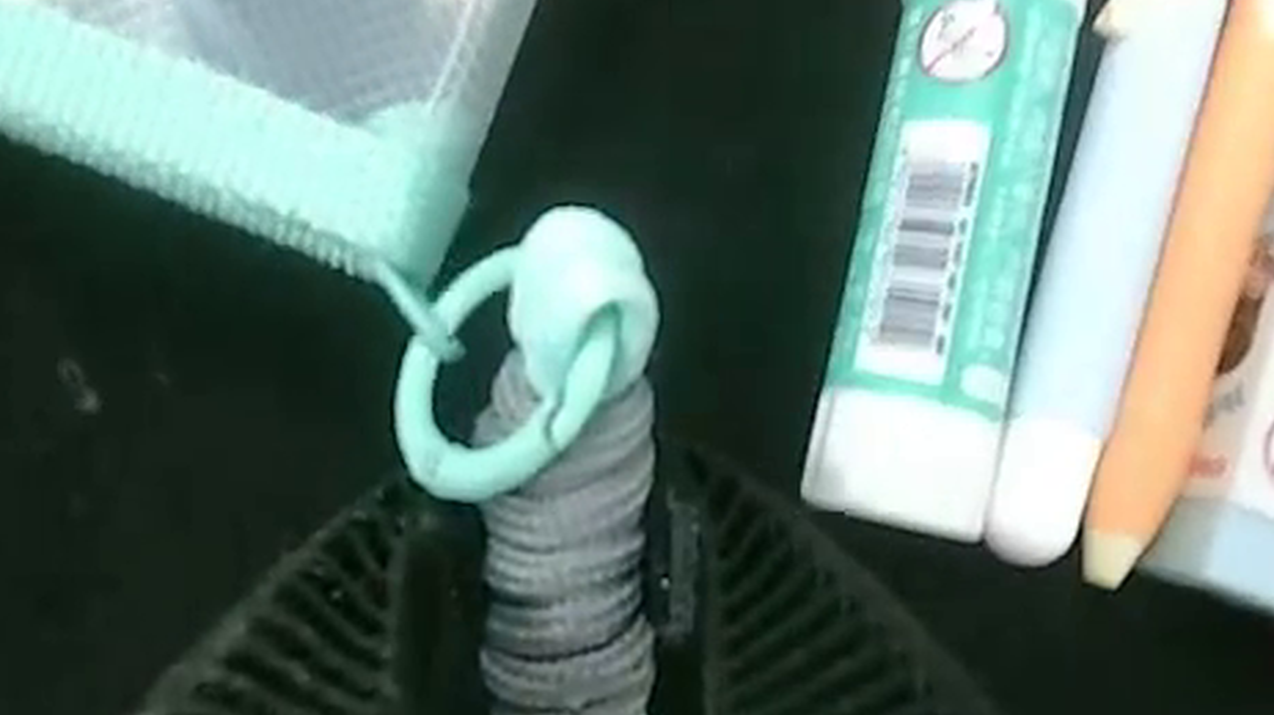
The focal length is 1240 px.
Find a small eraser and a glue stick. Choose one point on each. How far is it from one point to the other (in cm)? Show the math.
Small eraser: at (1253, 534), depth ~ 13.8 cm
Glue stick: at (909, 419), depth ~ 13.3 cm
Gap in the image plane ~ 4.1 cm
Depth gap = 13.8 - 13.3 = 0.5 cm
Total distance = sqrt(gap in the image plane**2 + depth gap**2) = sqrt(4.1**2 + 0.5**2) = 4.1 cm
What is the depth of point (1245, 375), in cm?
14.2
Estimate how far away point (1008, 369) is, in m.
0.139
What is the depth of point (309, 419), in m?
0.149
